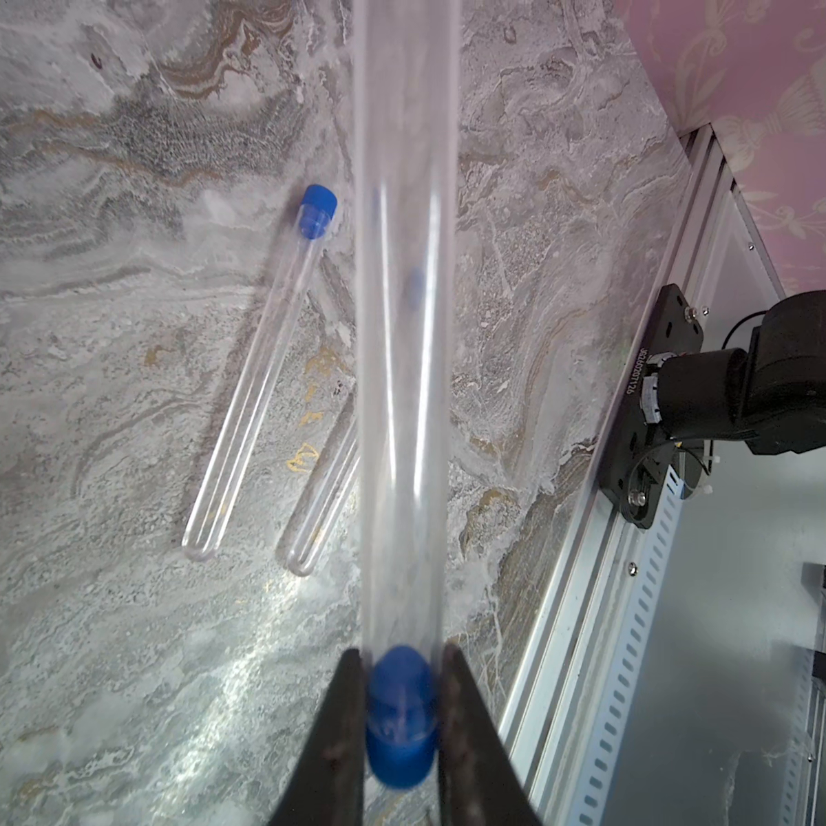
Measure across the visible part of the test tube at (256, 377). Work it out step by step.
Physical size: about 16.2 cm
Edge pixels: (195, 559), (321, 186)
Size in pixels = sqrt((321 - 195)^2 + (559 - 186)^2) = 394 px
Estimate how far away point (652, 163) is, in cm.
42.1
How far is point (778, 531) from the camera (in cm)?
54.4
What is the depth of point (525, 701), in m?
0.291
